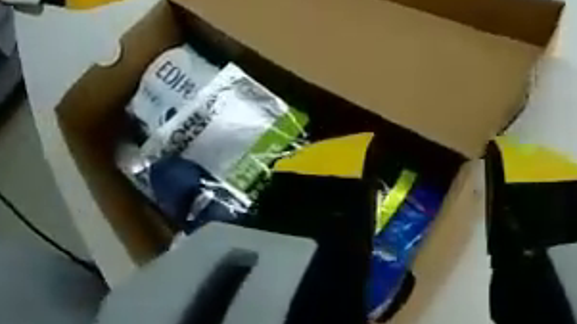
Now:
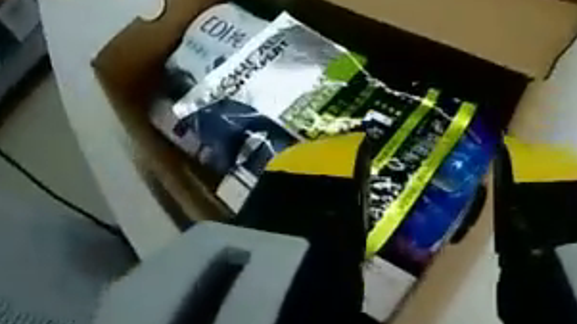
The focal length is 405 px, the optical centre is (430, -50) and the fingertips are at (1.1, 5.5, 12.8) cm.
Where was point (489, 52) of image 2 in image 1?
[430, 122]
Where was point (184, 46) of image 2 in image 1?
[141, 93]
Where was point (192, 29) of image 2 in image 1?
[148, 74]
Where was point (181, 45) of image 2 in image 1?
[138, 90]
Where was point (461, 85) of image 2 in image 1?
[403, 149]
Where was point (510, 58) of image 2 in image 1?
[449, 130]
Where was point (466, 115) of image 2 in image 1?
[406, 185]
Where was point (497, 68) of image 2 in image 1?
[435, 142]
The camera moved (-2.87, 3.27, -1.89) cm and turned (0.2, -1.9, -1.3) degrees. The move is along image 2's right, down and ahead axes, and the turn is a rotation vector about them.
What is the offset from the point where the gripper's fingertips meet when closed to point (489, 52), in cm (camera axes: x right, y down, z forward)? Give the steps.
Match in image 1: (430, 122)
Lens distortion: too large to triangulate
Estimated depth ≈ 20.8 cm
Right of the camera ≈ 3.2 cm
Down from the camera ≈ 5.4 cm
From the fingertips = (right, down, depth) - fingertips = (3.2, 5.4, 20.8) - (1.1, 5.5, 12.8) = (2.1, -0.1, 8.0) cm
Between the fingers? no
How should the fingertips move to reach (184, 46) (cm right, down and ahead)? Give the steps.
Match in image 1: (141, 93)
Lens distortion: too large to triangulate
Estimated depth ≈ 27.4 cm
Right of the camera ≈ -19.5 cm
Down from the camera ≈ 7.7 cm
From the fingertips = (right, down, depth) - fingertips = (-19.5, 7.7, 27.4) - (1.1, 5.5, 12.8) = (-20.6, 2.2, 14.6) cm
Between the fingers? no
